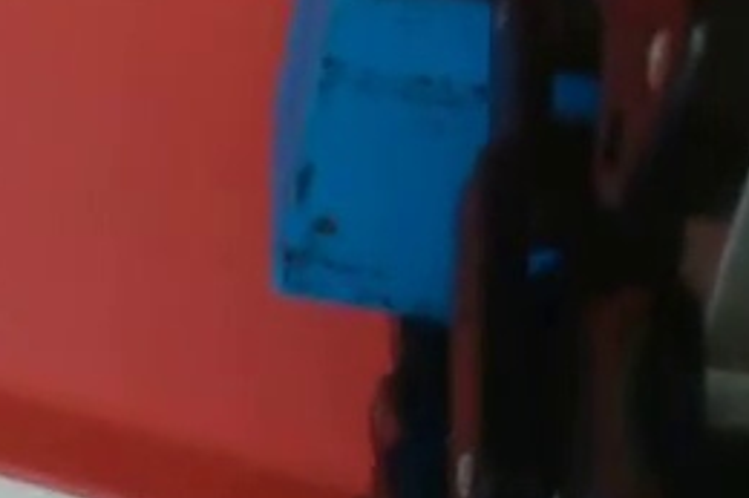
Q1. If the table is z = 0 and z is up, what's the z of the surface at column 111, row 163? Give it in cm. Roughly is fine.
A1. About 0 cm.

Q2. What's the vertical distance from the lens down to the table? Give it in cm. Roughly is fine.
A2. About 26 cm.

